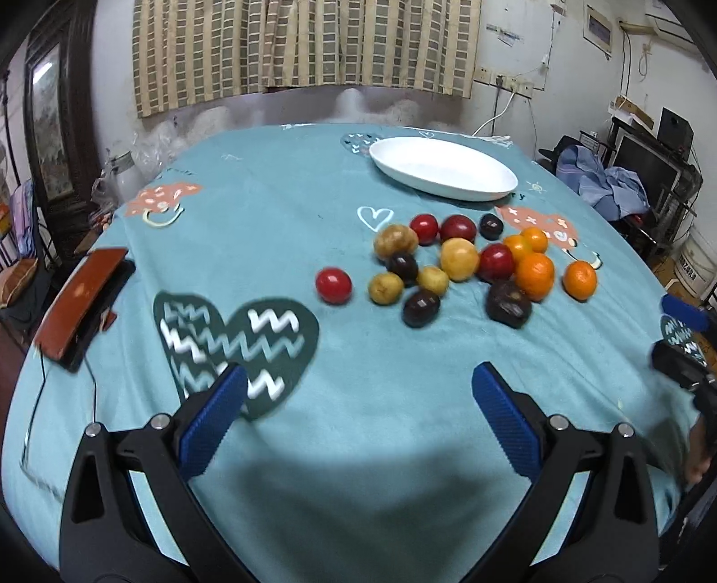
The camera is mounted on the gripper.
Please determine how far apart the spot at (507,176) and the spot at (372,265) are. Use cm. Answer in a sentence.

The distance separating the spot at (507,176) and the spot at (372,265) is roughly 34.0cm.

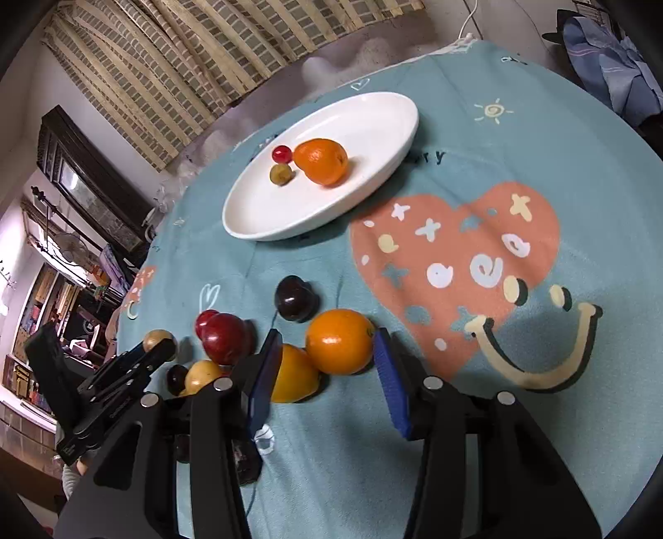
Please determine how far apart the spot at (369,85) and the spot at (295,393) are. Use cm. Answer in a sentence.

The distance separating the spot at (369,85) and the spot at (295,393) is roughly 49.7cm.

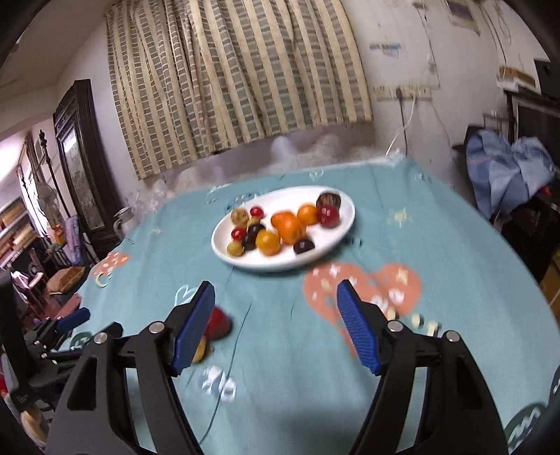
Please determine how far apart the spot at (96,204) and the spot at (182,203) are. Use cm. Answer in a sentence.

The distance separating the spot at (96,204) and the spot at (182,203) is roughly 117.6cm.

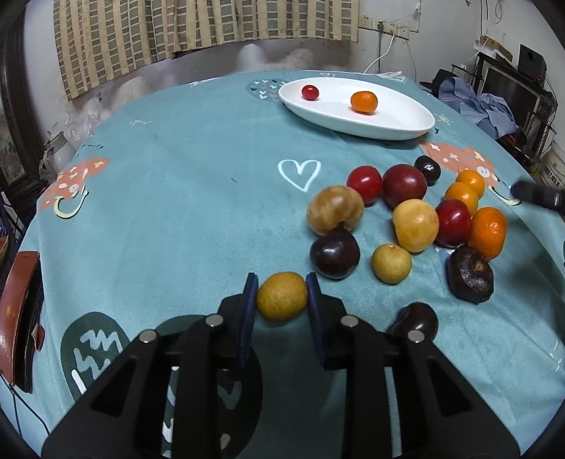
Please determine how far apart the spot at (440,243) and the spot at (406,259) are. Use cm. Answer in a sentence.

The distance separating the spot at (440,243) and the spot at (406,259) is roughly 5.2cm.

